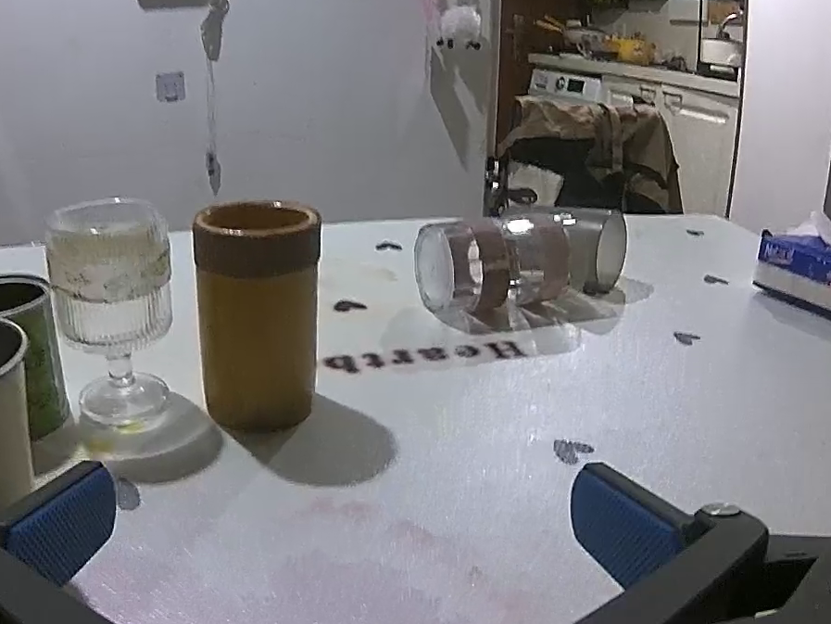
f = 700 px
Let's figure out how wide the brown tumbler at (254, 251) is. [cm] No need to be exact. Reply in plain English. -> A grasp on the brown tumbler at (254, 251) requires a jaw opening of about 7 centimeters.
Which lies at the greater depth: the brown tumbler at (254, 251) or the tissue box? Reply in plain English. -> Between the brown tumbler at (254, 251) and the tissue box, the one lying at greater depth is the tissue box.
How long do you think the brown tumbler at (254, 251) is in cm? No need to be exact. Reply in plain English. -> Based on the photo, the length of the brown tumbler at (254, 251) is estimated at 14 centimeters.
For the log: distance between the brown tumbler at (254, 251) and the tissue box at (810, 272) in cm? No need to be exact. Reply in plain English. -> The distance separating the brown tumbler at (254, 251) and the tissue box at (810, 272) is roughly 53 centimeters.
